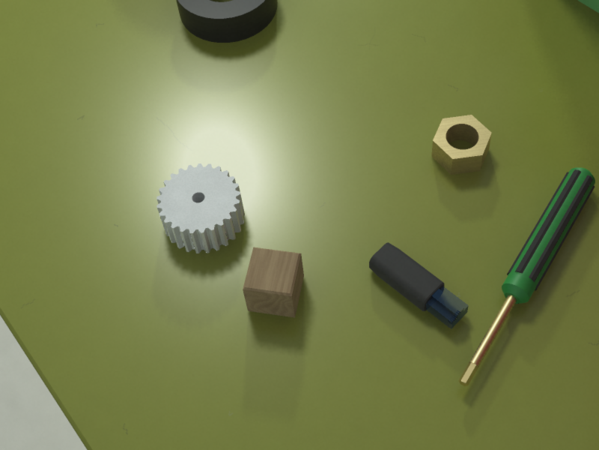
Estimate the distance from the camera to the cube seen at column 273, row 282.

433 millimetres

How far is the gear seen at column 201, row 208 from me, looking through this camera?

462 millimetres

For this image, determine the depth of the plug seen at column 417, row 284.

439 millimetres

Tell me the distance from the camera to the screwdriver seen at column 537, row 254.

441 millimetres

Based on this photo, what's the distance between the cube seen at column 273, row 282 and the screwdriver seen at column 537, row 254?

121 millimetres

